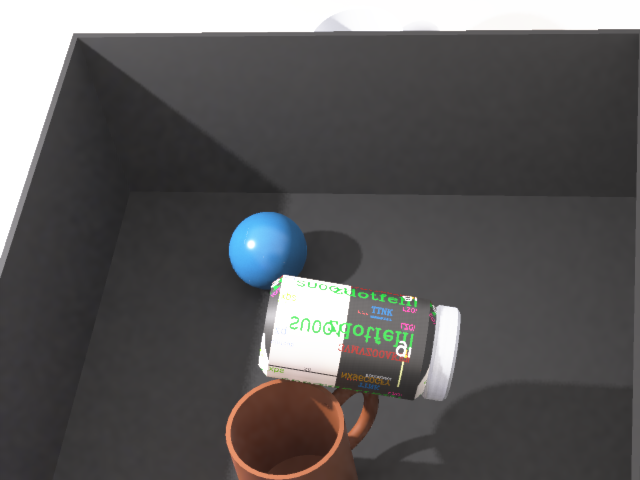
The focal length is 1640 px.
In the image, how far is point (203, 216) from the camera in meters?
1.262

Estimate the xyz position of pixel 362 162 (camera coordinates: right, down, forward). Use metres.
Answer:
(0.032, -0.058, 1.225)

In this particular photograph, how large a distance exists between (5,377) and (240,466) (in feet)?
0.535

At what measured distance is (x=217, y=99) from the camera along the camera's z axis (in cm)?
119.3

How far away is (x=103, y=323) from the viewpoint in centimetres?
120.8

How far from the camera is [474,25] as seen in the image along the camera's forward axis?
1.359 meters

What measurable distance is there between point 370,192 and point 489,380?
0.646 feet

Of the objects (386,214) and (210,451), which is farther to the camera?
(386,214)

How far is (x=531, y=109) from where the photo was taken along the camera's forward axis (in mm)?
1157

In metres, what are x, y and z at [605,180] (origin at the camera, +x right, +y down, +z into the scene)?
(0.210, -0.044, 1.205)

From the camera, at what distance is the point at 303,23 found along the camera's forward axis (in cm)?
138.9

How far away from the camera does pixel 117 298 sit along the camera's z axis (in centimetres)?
122.2

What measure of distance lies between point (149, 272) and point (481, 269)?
25.0cm

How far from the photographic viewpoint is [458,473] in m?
1.086

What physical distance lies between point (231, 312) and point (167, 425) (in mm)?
103

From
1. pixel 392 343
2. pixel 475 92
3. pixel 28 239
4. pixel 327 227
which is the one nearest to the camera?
pixel 392 343
